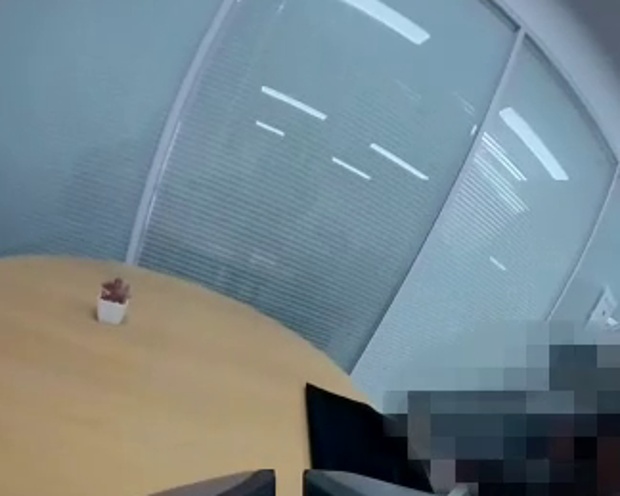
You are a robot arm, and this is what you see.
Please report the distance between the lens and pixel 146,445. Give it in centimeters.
25.2
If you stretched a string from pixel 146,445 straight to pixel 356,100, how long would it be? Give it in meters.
1.241
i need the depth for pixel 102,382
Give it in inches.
12.3
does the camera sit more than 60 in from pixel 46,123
no
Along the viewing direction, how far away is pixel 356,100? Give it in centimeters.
112.8
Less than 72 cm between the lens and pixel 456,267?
no
